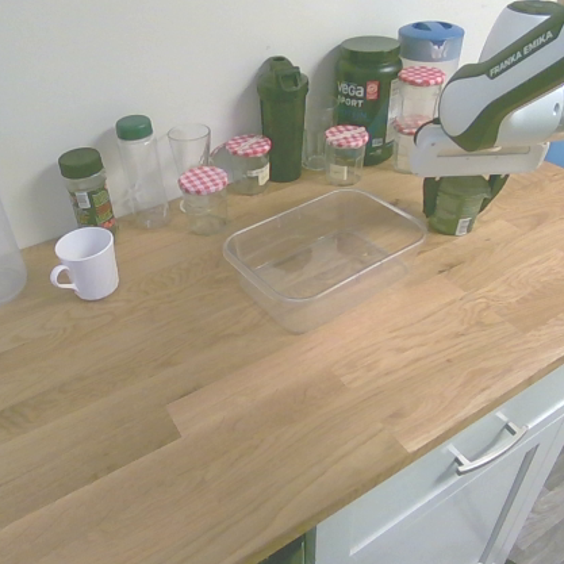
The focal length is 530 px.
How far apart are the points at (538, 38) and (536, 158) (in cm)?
34.2
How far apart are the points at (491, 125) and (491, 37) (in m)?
0.159
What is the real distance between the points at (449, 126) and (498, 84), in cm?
7.9
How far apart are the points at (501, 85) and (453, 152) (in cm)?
23.7
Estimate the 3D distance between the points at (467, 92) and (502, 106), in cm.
5.0
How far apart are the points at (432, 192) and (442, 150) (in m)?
0.086
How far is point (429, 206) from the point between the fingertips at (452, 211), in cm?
5.7
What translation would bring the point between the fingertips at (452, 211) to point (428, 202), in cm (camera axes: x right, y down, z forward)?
-5.3, -1.2, -3.4
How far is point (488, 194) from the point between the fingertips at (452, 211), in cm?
6.4
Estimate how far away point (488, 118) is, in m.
0.565
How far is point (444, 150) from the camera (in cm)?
76.7
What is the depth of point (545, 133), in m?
0.601
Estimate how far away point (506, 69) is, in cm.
52.9
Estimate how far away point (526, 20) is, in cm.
61.1
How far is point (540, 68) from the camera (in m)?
0.492
